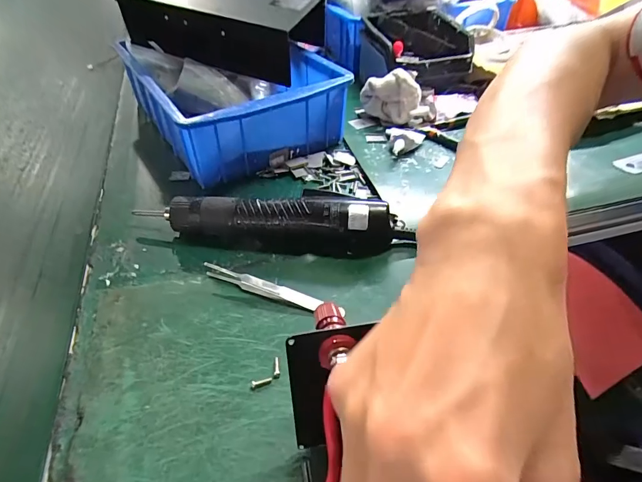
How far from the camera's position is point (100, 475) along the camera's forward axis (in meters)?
0.21

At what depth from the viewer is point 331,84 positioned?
1.343ft

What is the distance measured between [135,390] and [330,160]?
0.991ft

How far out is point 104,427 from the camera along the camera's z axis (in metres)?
0.23

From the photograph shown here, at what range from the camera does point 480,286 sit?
0.14 metres

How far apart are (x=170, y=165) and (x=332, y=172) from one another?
0.609 ft

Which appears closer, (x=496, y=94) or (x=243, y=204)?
(x=496, y=94)

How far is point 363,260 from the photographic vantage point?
0.34 metres

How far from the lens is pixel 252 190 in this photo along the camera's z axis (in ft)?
1.36

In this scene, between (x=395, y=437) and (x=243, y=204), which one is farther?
(x=243, y=204)

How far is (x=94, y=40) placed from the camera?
3.974ft

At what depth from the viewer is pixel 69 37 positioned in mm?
1229

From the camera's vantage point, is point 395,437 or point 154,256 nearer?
point 395,437

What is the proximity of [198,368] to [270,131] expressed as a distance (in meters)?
0.25

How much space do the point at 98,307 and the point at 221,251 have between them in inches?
4.21

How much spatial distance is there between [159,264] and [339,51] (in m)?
0.50

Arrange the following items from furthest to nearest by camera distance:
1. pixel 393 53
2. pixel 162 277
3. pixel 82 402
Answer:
1. pixel 393 53
2. pixel 162 277
3. pixel 82 402

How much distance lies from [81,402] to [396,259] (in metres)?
0.25

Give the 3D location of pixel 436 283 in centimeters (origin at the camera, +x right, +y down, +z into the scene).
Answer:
(4.5, 1.7, 15.5)

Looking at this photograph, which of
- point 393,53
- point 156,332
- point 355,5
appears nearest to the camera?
point 156,332

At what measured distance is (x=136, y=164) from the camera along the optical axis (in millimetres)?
430

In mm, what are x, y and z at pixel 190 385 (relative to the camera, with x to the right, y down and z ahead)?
(-87, 96, 254)

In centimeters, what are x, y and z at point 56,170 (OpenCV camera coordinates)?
(-31.6, -8.4, 44.7)
